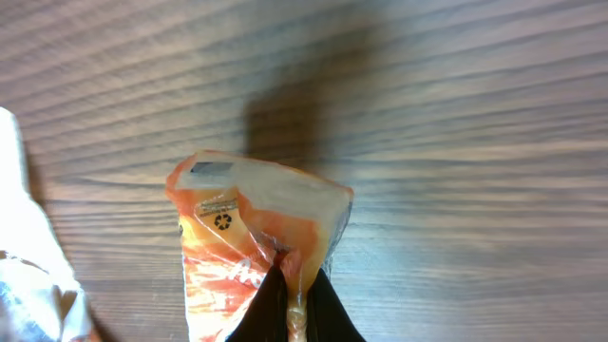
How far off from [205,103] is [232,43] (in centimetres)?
2.8

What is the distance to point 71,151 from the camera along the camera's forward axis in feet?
0.505

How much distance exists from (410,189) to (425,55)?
0.187ft

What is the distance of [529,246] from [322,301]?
0.126 metres

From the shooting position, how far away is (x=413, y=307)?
16.9 cm

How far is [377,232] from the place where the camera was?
0.151 m

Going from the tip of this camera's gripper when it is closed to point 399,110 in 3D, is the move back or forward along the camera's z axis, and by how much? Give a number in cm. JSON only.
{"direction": "forward", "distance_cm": 3.0}

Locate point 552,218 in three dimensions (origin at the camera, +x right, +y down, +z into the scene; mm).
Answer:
(112, 22, 136)

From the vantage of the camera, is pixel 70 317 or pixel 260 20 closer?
pixel 260 20

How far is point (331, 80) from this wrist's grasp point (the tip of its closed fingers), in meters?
0.077

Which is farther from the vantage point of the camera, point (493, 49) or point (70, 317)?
point (70, 317)

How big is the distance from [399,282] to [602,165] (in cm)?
10.1

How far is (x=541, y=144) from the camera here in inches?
4.85

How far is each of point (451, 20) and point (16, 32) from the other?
0.582ft

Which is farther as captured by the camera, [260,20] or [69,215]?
[69,215]

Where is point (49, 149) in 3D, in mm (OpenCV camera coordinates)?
(-128, -10, 155)

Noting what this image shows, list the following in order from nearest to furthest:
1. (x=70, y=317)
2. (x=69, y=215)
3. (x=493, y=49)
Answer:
1. (x=493, y=49)
2. (x=69, y=215)
3. (x=70, y=317)

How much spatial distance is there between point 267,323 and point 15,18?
0.162m

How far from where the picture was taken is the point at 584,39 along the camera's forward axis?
0.106 m

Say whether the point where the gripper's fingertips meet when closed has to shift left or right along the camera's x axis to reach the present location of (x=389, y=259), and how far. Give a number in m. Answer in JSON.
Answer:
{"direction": "right", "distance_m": 0.045}

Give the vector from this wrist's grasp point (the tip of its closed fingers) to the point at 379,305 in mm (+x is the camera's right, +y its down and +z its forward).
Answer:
(44, 41, 77)

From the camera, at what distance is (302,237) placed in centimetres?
8.6

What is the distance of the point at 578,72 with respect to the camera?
11.1 centimetres

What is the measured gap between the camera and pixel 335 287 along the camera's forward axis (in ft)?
0.557

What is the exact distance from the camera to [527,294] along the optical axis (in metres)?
0.155

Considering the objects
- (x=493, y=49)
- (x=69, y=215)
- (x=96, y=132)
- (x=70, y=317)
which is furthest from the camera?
(x=70, y=317)

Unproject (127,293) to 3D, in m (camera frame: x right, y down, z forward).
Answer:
(-0.111, 0.079, 0.195)
